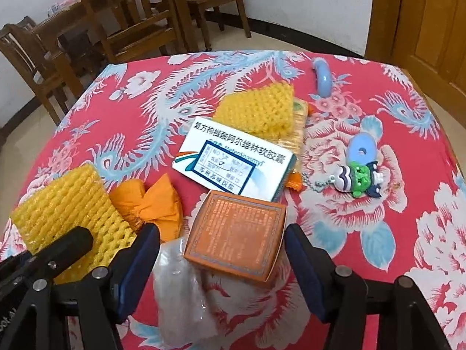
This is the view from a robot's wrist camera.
- The orange box at x=236, y=237 width?
- 5 cm
- Quick one: the orange box at x=236, y=237 or the orange wrapper at x=153, y=204, which is farther out from the camera?
- The orange wrapper
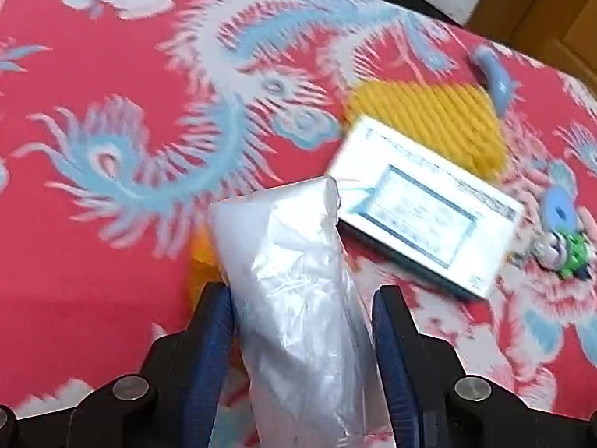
- Quick one: the box at x=424, y=216 or the plastic bag at x=295, y=325, which is farther out from the camera?
- The box
